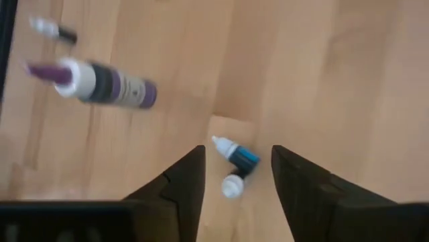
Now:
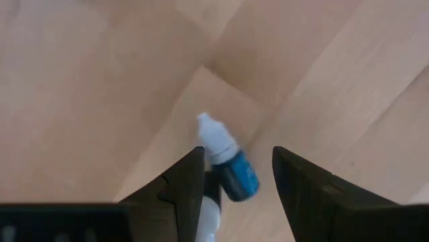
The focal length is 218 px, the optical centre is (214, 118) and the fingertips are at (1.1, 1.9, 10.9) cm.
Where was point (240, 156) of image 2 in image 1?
[239, 148]
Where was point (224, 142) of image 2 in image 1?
[228, 143]
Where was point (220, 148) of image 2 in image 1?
[226, 147]
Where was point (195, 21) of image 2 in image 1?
[201, 96]
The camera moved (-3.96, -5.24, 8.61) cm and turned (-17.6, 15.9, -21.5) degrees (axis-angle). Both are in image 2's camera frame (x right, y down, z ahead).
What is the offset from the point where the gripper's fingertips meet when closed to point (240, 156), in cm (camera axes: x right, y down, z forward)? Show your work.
Match in image 1: (239, 148)
Lens distortion: small
Without the rotation = (239, 148) rotated by (17.6, -15.9, 21.5) degrees = (179, 77)
Parallax in y = 77 - 156 = -79 px
Pixels from centre = 77 - 118 = -41 px
Depth = (focal length · move down - pixels from centre · move ahead) / parallax = (218 · (-5.24) - (-41) · 8.61) / (-79) = (-1142.32 - (-353.01)) / (-79) = -789.31 / (-79) = 10.0 cm
Right of the camera = (x - centre x) · depth / focal length = (240 - 214) · 10.0 / 218 = 1.2 cm
Down from the camera = (y - centre y) · depth / focal length = (156 - 118) · 10.0 / 218 = 1.7 cm
Offset = (right, down, depth) - fingertips = (1.2, 1.7, 10.0) - (1.1, 1.9, 10.9) = (0.1, -0.2, -0.9) cm
Would closing now pinch that exact spot? yes
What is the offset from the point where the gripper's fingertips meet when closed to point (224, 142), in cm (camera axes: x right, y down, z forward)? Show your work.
Match in image 1: (228, 143)
Lens distortion: small
Without the rotation = (228, 143) rotated by (17.6, -15.9, 21.5) degrees = (170, 68)
Parallax in y = 68 - 142 = -74 px
Pixels from centre = 68 - 118 = -50 px
Depth = (focal length · move down - pixels from centre · move ahead) / parallax = (218 · (-5.24) - (-50) · 8.61) / (-74) = (-1142.32 - (-430.5)) / (-74) = -711.82 / (-74) = 9.6 cm
Right of the camera = (x - centre x) · depth / focal length = (224 - 214) · 9.6 / 218 = 0.4 cm
Down from the camera = (y - centre y) · depth / focal length = (142 - 118) · 9.6 / 218 = 1.1 cm
Offset = (right, down, depth) - fingertips = (0.4, 1.1, 9.6) - (1.1, 1.9, 10.9) = (-0.7, -0.8, -1.3) cm
Would closing now pinch that exact spot? maybe
